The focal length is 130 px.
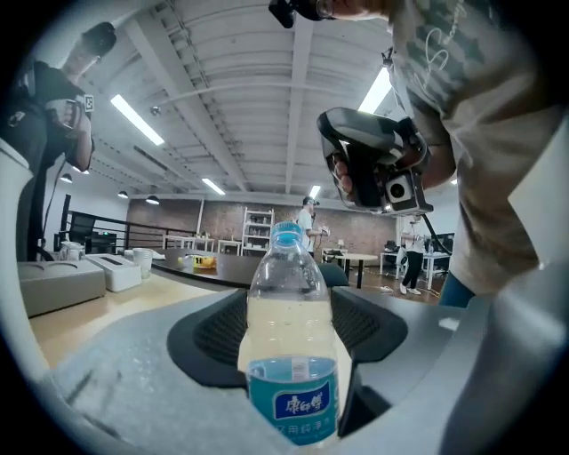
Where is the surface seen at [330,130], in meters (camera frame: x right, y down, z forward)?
(0.040, -0.087, 0.105)

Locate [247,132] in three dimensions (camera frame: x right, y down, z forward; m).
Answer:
(-0.814, -1.932, 2.421)

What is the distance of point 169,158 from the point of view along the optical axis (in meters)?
2.978

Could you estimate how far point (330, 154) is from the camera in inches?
5.42

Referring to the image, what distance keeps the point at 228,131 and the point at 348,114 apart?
319.4 centimetres

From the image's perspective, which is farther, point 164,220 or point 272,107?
point 164,220

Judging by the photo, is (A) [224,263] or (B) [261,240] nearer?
(A) [224,263]

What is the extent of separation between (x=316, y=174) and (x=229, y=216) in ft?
11.643

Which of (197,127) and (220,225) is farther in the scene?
(220,225)

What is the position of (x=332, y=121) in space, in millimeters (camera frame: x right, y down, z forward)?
(41, -92, 98)

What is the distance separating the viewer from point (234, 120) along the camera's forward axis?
6.788 feet

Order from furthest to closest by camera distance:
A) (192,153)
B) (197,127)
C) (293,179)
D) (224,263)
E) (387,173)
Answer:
1. (293,179)
2. (192,153)
3. (197,127)
4. (224,263)
5. (387,173)

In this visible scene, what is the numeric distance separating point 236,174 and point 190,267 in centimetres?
367.8

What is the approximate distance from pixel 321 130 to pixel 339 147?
0.091 ft

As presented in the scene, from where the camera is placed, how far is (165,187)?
4506 millimetres

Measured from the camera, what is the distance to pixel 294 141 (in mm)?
2258

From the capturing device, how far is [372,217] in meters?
5.322

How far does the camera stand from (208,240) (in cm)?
476.2

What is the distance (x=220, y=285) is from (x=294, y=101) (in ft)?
7.052

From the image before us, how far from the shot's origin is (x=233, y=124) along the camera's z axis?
218.4 centimetres

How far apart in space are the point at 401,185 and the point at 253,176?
474.4 centimetres

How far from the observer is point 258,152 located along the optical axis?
3085 millimetres

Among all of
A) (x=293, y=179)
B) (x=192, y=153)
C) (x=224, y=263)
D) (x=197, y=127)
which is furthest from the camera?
(x=293, y=179)
